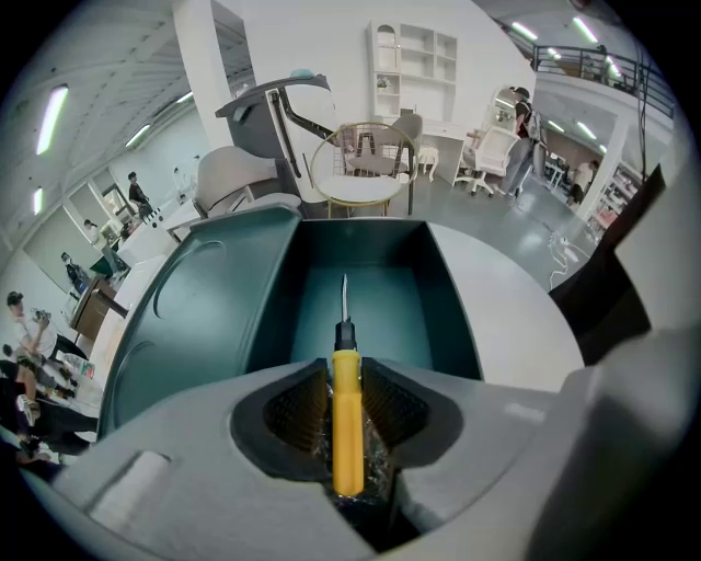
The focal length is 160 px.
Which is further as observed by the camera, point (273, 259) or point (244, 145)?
point (244, 145)

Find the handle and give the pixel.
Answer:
[347,416]

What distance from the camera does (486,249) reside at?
0.594ft

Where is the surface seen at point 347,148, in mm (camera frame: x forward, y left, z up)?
(1367, -14, 1252)

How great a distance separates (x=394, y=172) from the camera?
0.97 meters

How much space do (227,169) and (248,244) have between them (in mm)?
1028

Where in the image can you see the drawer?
[385,290]

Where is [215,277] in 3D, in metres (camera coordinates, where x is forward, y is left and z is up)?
(0.108, 0.101, 0.000)

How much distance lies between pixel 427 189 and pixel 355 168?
41.44 inches

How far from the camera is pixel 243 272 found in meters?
0.11

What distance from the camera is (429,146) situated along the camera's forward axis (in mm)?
1595

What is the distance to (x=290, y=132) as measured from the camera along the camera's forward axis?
0.76 m

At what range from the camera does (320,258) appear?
0.595ft

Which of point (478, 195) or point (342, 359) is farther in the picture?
point (478, 195)

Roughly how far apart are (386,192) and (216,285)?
79.6 centimetres

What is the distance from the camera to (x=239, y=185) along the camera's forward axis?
0.82m

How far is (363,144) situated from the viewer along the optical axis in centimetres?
116.3

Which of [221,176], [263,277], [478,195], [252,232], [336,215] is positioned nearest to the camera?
[263,277]

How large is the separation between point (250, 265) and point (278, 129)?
3.630 feet
